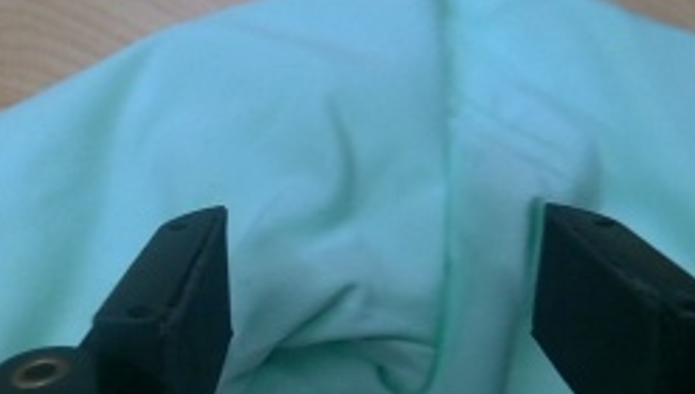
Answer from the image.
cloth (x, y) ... (x=296, y=111)
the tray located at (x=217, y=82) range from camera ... No tray visible
